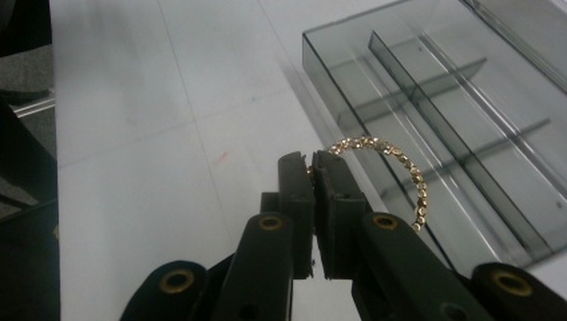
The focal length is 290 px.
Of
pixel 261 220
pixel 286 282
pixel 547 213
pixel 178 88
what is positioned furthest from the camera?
pixel 178 88

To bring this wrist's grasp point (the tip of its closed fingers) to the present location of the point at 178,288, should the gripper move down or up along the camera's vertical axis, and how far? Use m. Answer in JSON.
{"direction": "down", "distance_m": 0.018}

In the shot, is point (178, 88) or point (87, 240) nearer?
point (87, 240)

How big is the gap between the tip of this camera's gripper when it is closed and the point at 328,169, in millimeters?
20

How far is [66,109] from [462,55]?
1.084 ft

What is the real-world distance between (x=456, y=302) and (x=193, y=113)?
0.216 m

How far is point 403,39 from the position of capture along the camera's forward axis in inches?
9.72

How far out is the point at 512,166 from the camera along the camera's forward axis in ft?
0.644

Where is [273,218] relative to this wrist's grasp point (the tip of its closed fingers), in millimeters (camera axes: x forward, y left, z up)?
(-38, 11, -8)

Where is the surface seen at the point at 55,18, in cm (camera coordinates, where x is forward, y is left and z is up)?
(28.4, 22.4, 14.0)

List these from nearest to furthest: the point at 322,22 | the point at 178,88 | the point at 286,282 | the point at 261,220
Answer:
the point at 286,282, the point at 261,220, the point at 178,88, the point at 322,22

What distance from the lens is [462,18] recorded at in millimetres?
253

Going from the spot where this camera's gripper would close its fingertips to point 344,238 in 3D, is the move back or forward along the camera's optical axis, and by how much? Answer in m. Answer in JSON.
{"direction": "back", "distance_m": 0.036}

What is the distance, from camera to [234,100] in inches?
9.17

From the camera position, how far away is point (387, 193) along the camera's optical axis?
0.619 ft

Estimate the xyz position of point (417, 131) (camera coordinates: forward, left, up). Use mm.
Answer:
(210, -98, 21)

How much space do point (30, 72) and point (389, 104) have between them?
1472 mm

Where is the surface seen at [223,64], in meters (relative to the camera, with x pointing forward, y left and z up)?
(0.250, 0.051, 0.082)

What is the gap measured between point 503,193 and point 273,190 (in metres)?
0.148

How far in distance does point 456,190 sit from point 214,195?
161 mm

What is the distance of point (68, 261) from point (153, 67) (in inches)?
6.39

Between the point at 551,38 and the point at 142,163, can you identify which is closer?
the point at 142,163

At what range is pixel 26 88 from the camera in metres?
1.122

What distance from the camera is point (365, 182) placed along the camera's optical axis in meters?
0.196

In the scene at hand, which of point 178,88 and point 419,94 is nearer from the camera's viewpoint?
point 419,94

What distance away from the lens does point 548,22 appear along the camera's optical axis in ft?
0.827

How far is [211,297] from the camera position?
5.8 cm
